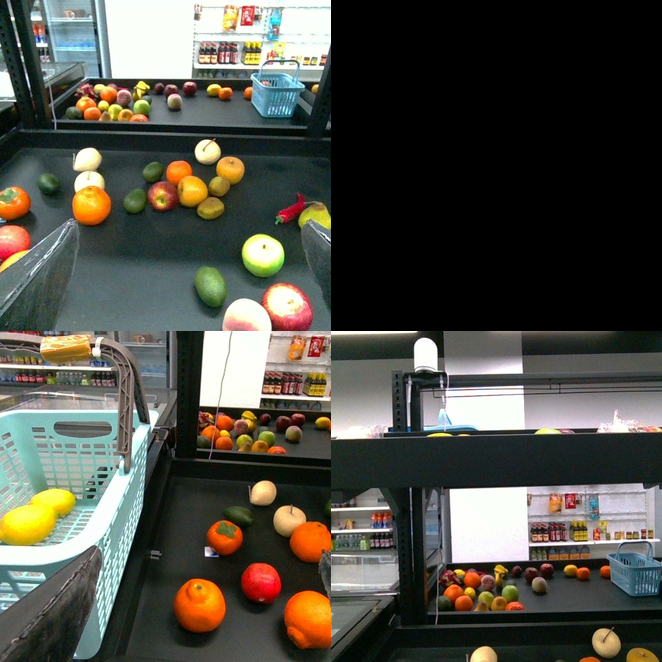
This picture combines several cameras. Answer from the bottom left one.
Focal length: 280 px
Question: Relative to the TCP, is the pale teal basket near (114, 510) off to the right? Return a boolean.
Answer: false

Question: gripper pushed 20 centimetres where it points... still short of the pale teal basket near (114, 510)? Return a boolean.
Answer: false

